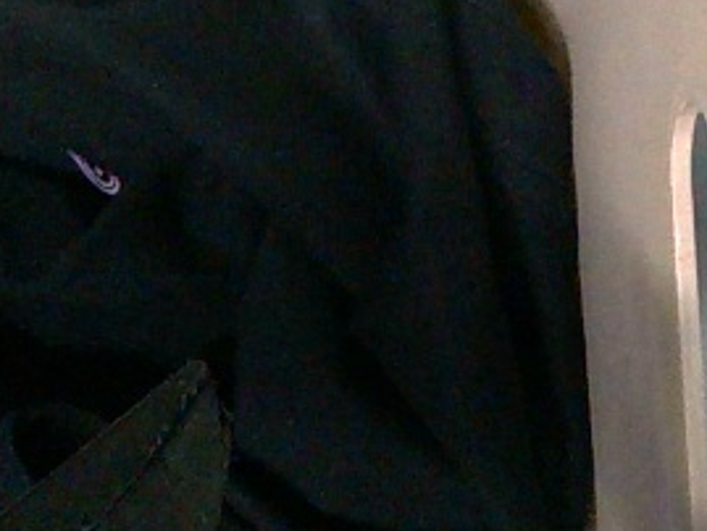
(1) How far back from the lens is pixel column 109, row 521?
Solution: 0.085 meters
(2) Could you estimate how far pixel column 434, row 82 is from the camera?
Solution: 0.246 meters
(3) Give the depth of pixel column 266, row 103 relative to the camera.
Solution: 0.254 meters
